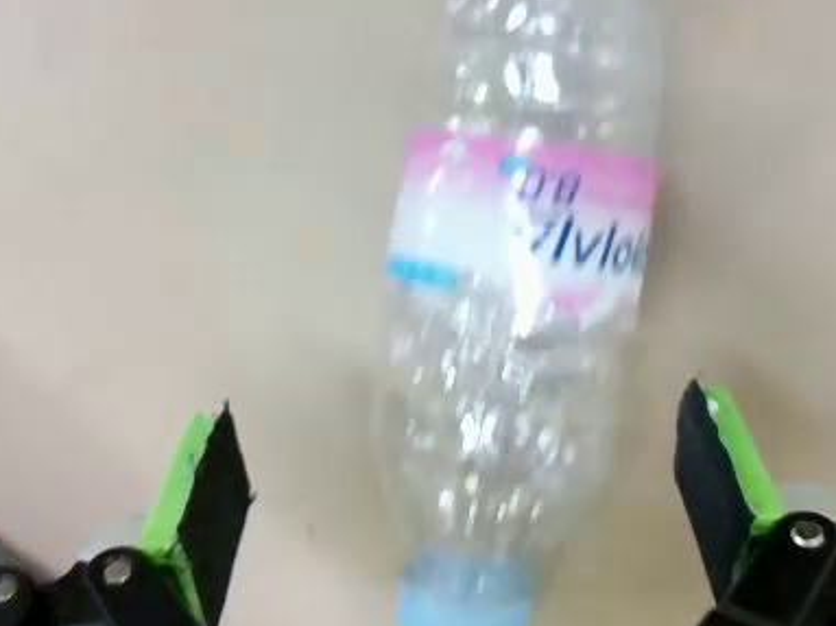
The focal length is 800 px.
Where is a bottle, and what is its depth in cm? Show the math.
Position in the image: (522, 208)
Opposite edges: (390, 257), (635, 298)
Size in pixels = sqrt((635 - 390)**2 + (298 - 257)**2) = 248 px
True size ~ 5.1 cm
Depth = focal length * true size / size in pixels = 800 * 5.1 / 248 = 16.5 cm
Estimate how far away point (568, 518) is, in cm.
16.7
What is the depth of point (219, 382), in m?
0.216
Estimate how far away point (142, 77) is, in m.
0.230
